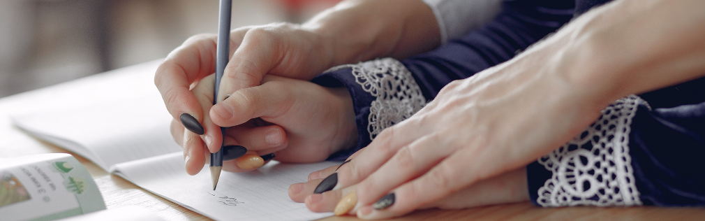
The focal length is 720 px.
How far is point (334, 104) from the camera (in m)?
0.67
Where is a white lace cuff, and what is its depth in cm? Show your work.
Location: (594, 162)
Edge pixels: (555, 206), (645, 101)
Apparent size = √((645 − 555)² + (206 − 101)²) = 138 px
Real size ≈ 9.5 cm
Depth = focal length × real size ÷ apparent size = 720 × 9.5 ÷ 138 = 49.6 cm
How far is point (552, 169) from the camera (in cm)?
50.2
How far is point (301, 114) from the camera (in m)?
0.65
